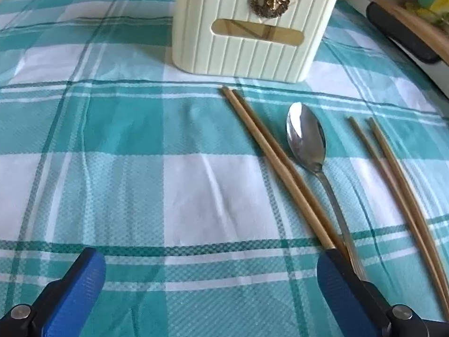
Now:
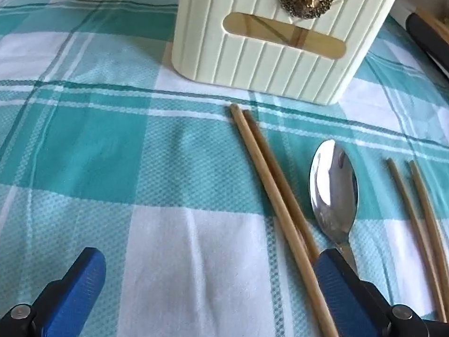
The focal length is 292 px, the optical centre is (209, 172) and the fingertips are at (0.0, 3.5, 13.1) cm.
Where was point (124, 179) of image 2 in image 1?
[153, 140]
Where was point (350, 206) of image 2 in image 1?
[319, 146]
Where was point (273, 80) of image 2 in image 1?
[251, 67]
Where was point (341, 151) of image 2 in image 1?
[308, 111]
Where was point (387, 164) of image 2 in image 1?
[349, 120]
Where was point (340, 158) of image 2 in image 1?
[307, 115]
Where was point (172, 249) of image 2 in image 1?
[196, 179]
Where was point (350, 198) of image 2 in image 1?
[319, 142]
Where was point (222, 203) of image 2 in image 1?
[226, 150]
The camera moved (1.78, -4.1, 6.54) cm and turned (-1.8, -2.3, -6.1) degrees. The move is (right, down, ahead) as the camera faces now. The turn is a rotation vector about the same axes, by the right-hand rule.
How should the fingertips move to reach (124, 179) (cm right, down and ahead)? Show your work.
Same point in image 1: (153, 140)
Lens distortion: small
Corrected for the turn = (153, 140) rotated by (1.8, 2.3, 6.1) degrees = (169, 126)
Disparity in y = 126 - 179 = -53 px
Pixels from centre = 126 - 172 = -46 px
Depth = (focal length * move down - pixels from centre * move ahead) / disparity = (292 * (-4.1) - (-46) * 6.54) / (-53) = (-1197.2 - (-300.84)) / (-53) = -896.36 / (-53) = 16.9 cm
Right of the camera ≈ -5.1 cm
Down from the camera ≈ 0.4 cm
Offset = (right, down, depth) - fingertips = (-5.1, 0.4, 16.9) - (0.0, 3.5, 13.1) = (-5.1, -3.1, 3.8) cm
If I closed now, would that point be between the fingertips? no
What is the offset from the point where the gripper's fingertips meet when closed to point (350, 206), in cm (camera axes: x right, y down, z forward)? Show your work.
Same point in image 1: (319, 146)
Lens distortion: too large to triangulate
Depth ≈ 16.5 cm
Right of the camera ≈ 8.8 cm
Down from the camera ≈ 2.1 cm
Offset = (right, down, depth) - fingertips = (8.8, 2.1, 16.5) - (0.0, 3.5, 13.1) = (8.8, -1.4, 3.4) cm
If I closed now, would that point be between the fingertips? no
